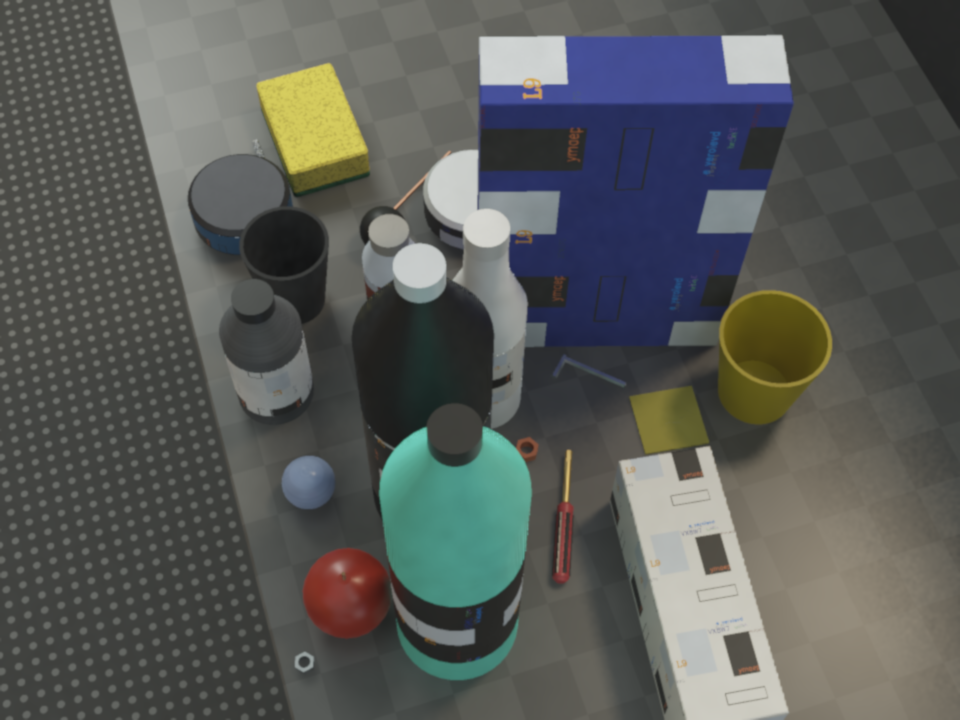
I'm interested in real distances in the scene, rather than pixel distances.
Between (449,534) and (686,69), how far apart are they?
33.2cm

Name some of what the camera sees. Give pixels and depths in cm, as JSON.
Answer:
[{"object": "ball", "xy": [308, 482], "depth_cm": 100.8}, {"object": "box", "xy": [629, 177], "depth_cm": 91.5}]

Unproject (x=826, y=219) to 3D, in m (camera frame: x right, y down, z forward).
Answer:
(0.297, -0.120, 1.175)

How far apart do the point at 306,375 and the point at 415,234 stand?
18.3cm

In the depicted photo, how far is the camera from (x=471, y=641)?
0.902 metres

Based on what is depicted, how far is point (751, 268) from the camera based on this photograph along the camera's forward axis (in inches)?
45.27

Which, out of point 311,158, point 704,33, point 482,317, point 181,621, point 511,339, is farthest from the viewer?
point 181,621

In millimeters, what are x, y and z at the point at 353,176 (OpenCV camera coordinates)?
(-109, -159, 1185)

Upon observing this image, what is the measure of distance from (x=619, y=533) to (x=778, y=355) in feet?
0.649

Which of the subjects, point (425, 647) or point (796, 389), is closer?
point (425, 647)

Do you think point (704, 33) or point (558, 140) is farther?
point (704, 33)

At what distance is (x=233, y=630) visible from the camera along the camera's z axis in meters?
1.740

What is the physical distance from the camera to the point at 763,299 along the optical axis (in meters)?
1.042

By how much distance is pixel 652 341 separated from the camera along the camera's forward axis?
1.105 meters

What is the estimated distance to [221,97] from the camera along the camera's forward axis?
1235 millimetres

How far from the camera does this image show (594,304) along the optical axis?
1054 millimetres

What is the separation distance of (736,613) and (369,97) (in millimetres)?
581

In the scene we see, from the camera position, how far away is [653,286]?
103.3 centimetres
